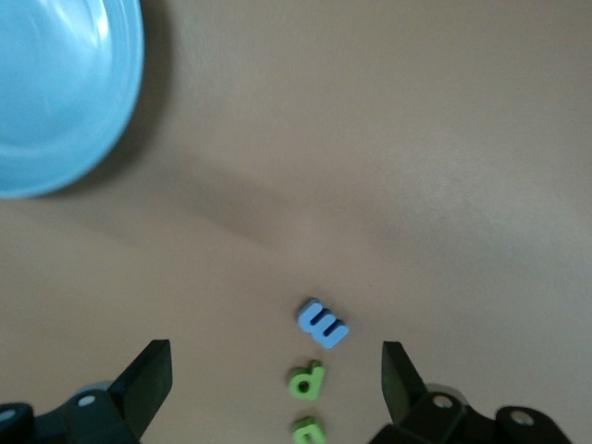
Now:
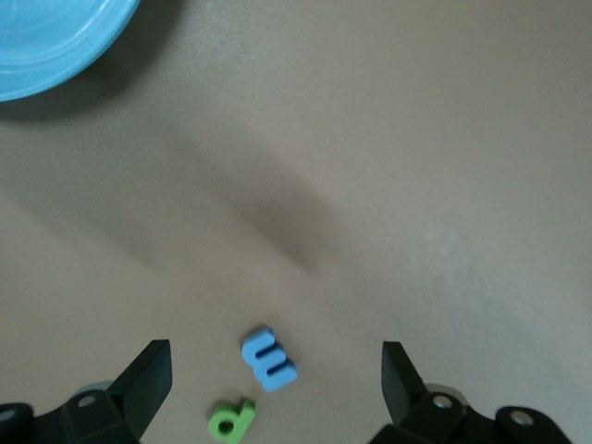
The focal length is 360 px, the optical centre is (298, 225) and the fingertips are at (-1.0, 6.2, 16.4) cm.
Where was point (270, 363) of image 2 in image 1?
[324, 327]
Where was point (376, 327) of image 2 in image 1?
[401, 274]
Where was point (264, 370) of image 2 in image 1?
[320, 333]
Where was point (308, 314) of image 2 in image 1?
[343, 279]
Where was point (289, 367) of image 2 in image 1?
[341, 325]
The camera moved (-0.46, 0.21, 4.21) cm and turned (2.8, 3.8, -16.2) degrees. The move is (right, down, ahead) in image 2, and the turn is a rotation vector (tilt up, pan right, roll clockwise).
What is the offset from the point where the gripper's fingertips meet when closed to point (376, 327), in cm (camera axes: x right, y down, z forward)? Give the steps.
Match in image 1: (401, 274)
Lens distortion: small
With the camera's turn undone = (401, 274) rotated by (-2.8, -3.8, 16.2) degrees = (357, 314)
Shift in x = 357 − 376 = -19 px
Pixels from centre = 357 − 298 = 59 px
Depth = (focal length × move right − pixels from centre × move ahead) ÷ shift = (360 × (-0.46) − 59 × 4.21) ÷ (-19) = (-165.6 − 248.39) ÷ (-19) = -413.99 ÷ (-19) = 21.8 cm
Right of the camera = (x − centre x) × depth ÷ focal length = (376 − 298) × 21.8 ÷ 360 = 4.7 cm
Down from the camera = (y − centre y) × depth ÷ focal length = (327 − 225) × 21.8 ÷ 360 = 6.2 cm
Offset = (right, down, depth) − fingertips = (4.7, 6.2, 21.8) − (-1.0, 6.2, 16.4) = (5.7, 0.0, 5.4) cm
Between the fingers? no
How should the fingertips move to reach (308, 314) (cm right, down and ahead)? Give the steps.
Match in image 1: (343, 279)
Lens distortion: small, but the parallax is too slight for a reliable depth
Estimated depth ≈ 22.4 cm
Right of the camera = (x − centre x) × depth ÷ focal length = (308 − 298) × 22.4 ÷ 360 = 0.6 cm
Down from the camera = (y − centre y) × depth ÷ focal length = (314 − 225) × 22.4 ÷ 360 = 5.5 cm
Offset = (right, down, depth) − fingertips = (0.6, 5.5, 22.4) − (-1.0, 6.2, 16.4) = (1.6, -0.7, 6.0) cm
Between the fingers? no
